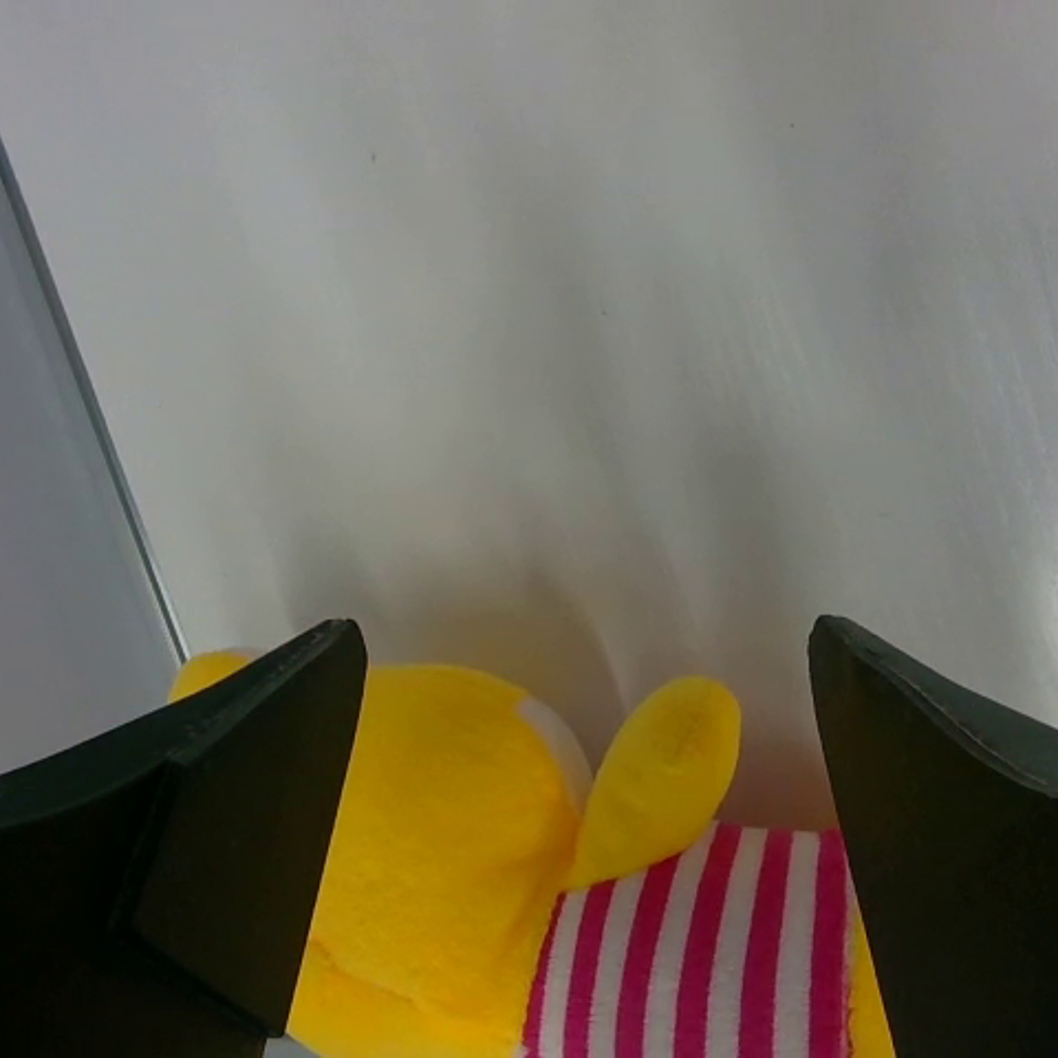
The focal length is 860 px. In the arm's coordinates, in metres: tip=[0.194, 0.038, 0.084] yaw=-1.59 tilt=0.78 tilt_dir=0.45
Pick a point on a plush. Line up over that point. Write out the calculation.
Plush: pixel (525, 904)
Where the gripper would land: (705, 556)
Offset right in the picture ≈ -0.018 m
Offset up in the picture ≈ -0.061 m
Picture right, in the arm's axes = (cos(yaw), sin(yaw)) = (cos(-1.59), sin(-1.59)) = (-0.019, -1.000)
Picture up, in the arm's axes = (-sin(yaw), cos(yaw)) = (1.000, -0.019)
Move = offset right × picture right + offset up × picture up = -0.018 × (-0.019, -1.000) + (-0.061) × (1.000, -0.019) = (-0.061, 0.019) m
Target = tip + move = (0.194, 0.038) + (-0.061, 0.019) = (0.133, 0.057) m
Length of the move = √((-0.061)² + 0.019²) = 0.064 m
Lined up before moving (within 0.02 m)? 0.064 ≥ 0.02, so no
